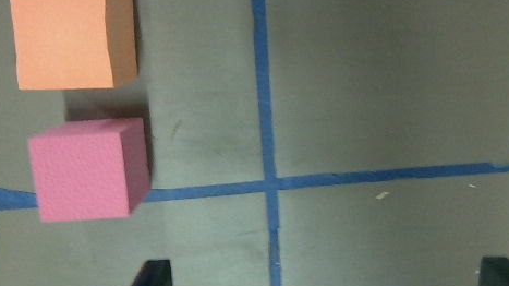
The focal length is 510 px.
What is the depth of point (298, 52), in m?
0.378
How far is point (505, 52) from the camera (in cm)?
38.3
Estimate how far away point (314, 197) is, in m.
0.407
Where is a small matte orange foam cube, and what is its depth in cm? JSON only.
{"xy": [73, 31], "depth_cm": 31.1}
